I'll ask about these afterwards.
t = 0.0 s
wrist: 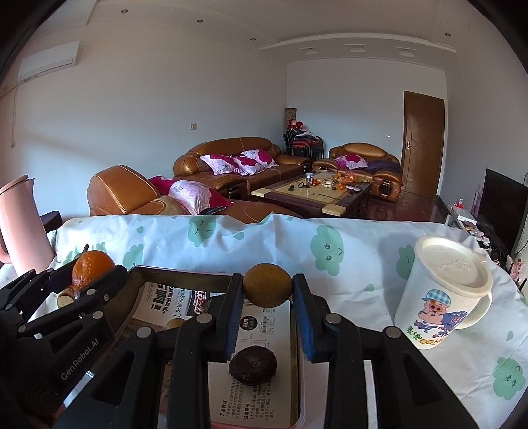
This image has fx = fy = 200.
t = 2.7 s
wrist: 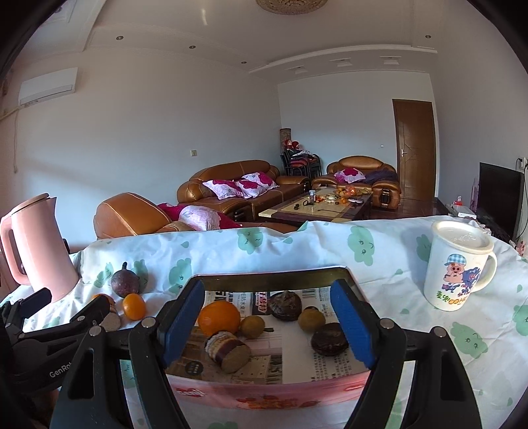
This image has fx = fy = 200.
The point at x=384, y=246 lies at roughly 28 centimetres from the camera.
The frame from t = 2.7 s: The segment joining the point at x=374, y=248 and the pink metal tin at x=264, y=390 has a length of 26 centimetres.
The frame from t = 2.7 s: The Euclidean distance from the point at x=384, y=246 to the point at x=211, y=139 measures 316 centimetres.
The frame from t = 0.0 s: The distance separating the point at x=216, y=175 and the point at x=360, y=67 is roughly 374 centimetres.
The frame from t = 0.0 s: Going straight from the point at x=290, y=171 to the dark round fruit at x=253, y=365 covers 304 centimetres.
